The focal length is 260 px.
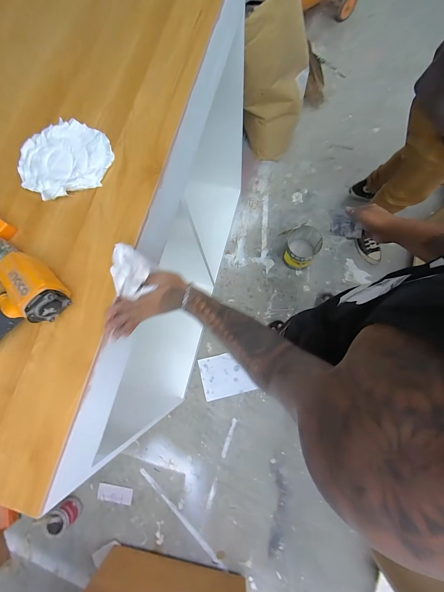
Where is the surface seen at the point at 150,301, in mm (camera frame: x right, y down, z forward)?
(-125, 10, 457)

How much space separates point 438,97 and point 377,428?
945 mm

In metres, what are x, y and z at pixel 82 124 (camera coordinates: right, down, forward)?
(-0.262, -0.322, 0.497)

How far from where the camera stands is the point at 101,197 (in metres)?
0.474

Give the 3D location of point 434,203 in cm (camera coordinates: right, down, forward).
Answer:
(109.4, -47.7, 136.1)

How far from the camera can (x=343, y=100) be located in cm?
160.8

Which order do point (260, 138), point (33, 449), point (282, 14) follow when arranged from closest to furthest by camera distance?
point (33, 449) < point (282, 14) < point (260, 138)

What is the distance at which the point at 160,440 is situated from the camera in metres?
1.296

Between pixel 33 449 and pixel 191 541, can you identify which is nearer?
pixel 33 449

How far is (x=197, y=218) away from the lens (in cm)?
143.6

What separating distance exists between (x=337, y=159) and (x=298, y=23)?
696 millimetres

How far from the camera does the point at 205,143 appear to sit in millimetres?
1248

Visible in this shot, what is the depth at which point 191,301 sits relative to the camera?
48.7 centimetres

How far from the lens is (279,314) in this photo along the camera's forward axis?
1.376m

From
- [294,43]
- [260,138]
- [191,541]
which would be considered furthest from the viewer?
[260,138]

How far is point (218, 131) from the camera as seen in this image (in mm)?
1224

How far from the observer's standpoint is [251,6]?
106.5 centimetres

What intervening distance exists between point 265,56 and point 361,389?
139.7 centimetres

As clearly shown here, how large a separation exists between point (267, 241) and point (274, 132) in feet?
1.923

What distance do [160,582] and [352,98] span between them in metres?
2.620

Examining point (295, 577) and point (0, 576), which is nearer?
point (295, 577)

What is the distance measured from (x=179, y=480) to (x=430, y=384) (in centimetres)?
140.2

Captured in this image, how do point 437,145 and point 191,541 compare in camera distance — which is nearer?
point 437,145
